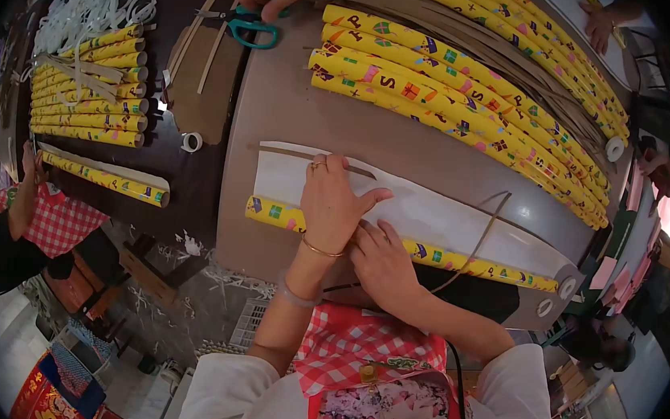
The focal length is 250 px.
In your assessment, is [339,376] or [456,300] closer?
[339,376]

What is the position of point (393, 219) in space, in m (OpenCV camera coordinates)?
(0.090, 0.015, 0.375)

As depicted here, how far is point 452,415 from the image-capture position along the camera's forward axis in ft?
0.558

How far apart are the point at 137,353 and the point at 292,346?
318.5 centimetres

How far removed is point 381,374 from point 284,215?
25.3cm

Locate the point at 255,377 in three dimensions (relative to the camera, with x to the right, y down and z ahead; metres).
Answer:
(-0.094, 0.200, 0.234)

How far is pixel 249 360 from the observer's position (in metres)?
0.257

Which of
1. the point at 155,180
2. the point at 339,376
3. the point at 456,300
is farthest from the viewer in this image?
the point at 456,300

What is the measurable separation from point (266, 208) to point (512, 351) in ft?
1.351

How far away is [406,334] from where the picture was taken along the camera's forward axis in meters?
0.372

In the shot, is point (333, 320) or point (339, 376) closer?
point (339, 376)

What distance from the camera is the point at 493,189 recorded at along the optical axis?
1.131 ft

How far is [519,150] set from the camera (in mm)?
275

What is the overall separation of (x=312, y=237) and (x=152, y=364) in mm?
3461

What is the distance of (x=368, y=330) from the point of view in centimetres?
38.5

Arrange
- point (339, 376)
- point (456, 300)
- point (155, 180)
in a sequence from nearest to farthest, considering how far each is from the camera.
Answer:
point (339, 376)
point (155, 180)
point (456, 300)

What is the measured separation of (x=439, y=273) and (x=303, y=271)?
9.26 inches

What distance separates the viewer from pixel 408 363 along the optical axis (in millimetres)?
316

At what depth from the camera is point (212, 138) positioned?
33.8cm

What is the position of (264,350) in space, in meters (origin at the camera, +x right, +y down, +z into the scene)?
(-0.098, 0.196, 0.294)

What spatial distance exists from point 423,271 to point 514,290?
0.231 meters

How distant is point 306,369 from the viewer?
23.3 cm
